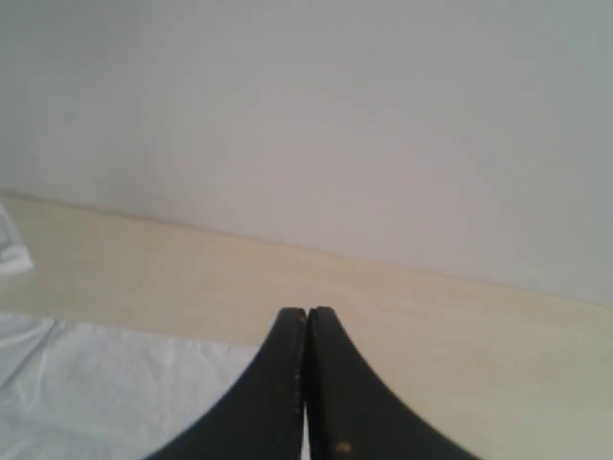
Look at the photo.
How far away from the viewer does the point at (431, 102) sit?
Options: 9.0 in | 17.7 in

17.7 in

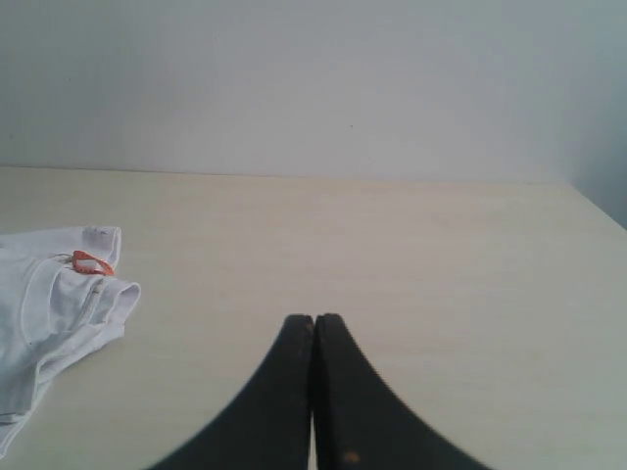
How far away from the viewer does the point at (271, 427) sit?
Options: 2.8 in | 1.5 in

2.8 in

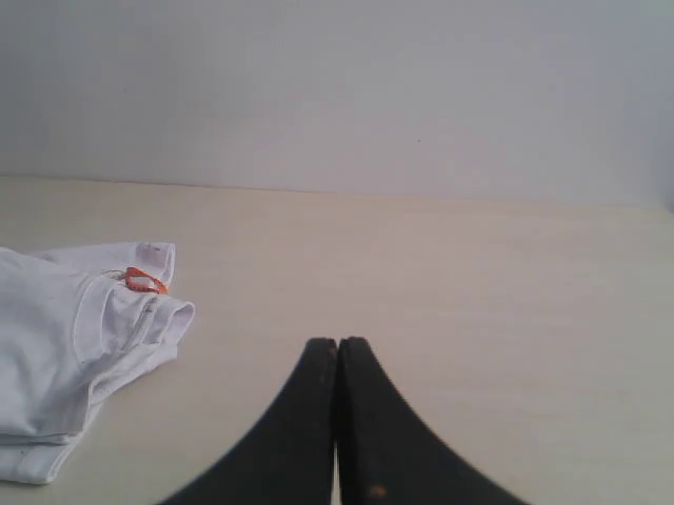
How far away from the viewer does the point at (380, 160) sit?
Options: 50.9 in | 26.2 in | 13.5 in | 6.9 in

26.2 in

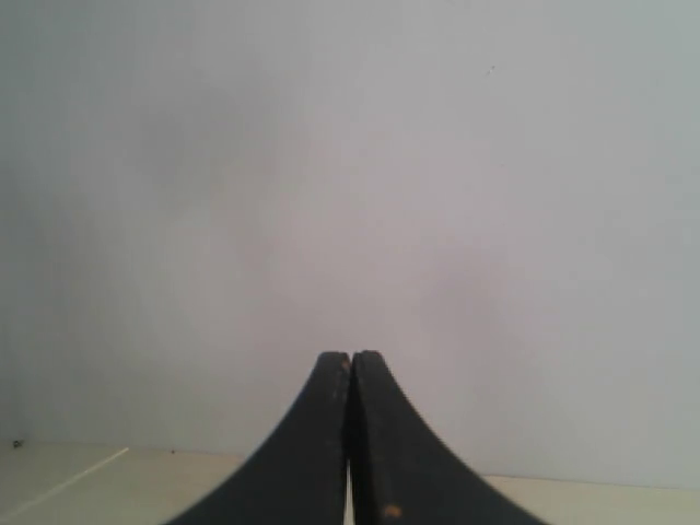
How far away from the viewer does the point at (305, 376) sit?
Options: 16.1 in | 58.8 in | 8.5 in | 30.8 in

30.8 in

